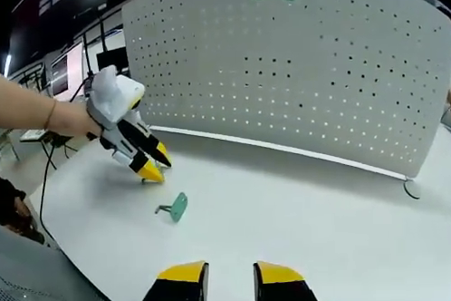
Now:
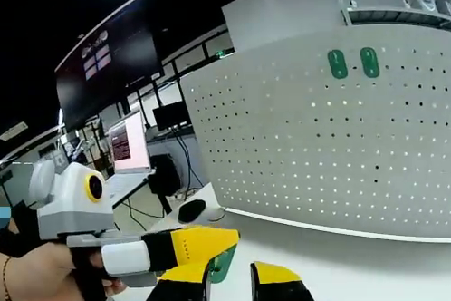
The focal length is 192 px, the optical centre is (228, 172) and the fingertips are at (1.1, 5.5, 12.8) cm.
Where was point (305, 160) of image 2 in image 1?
[231, 81]
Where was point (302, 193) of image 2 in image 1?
[227, 113]
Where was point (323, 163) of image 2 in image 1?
[248, 84]
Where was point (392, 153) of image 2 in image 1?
[316, 80]
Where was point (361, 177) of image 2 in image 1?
[286, 100]
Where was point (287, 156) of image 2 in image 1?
[214, 77]
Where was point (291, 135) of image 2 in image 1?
[218, 57]
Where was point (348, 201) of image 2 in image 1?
[273, 122]
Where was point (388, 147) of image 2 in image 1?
[310, 72]
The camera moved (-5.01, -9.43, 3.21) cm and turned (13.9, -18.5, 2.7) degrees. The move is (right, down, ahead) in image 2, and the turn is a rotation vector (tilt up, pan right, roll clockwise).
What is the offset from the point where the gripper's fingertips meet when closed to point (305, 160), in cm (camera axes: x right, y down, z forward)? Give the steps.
Same point in image 1: (231, 81)
Lens distortion: too large to triangulate
Depth ≈ 32.0 cm
Right of the camera ≈ 13.8 cm
Down from the camera ≈ -2.3 cm
From the fingertips = (right, down, depth) - fingertips = (13.8, -2.3, 32.0) - (1.1, 5.5, 12.8) = (12.7, -7.8, 19.2) cm
Would closing now pinch that exact spot? no
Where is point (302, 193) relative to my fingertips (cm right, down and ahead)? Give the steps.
Same point in image 1: (227, 113)
Lens distortion: too large to triangulate
Depth ≈ 35.7 cm
Right of the camera ≈ 14.6 cm
Down from the camera ≈ 4.1 cm
From the fingertips = (right, down, depth) - fingertips = (14.6, 4.1, 35.7) - (1.1, 5.5, 12.8) = (13.5, -1.4, 22.9) cm
Would closing now pinch that exact spot? no
